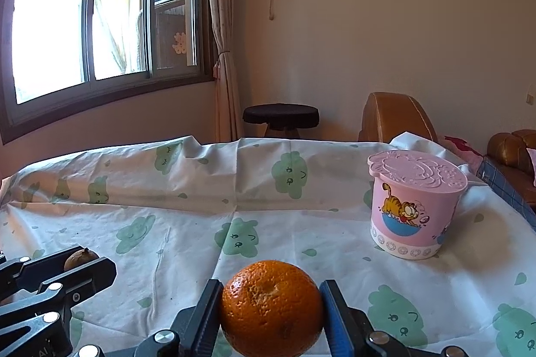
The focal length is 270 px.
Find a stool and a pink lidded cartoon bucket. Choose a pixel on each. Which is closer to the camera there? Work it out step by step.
Stool: pixel (280, 117), depth ≈ 185.6 cm
Pink lidded cartoon bucket: pixel (415, 209), depth ≈ 20.4 cm
Compare the depths: 20.4 < 185.6
Closer: pink lidded cartoon bucket
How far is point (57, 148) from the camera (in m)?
0.993
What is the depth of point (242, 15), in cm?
195.6
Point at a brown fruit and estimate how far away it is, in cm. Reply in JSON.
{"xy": [80, 257], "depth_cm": 13.1}
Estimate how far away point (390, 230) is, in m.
0.231
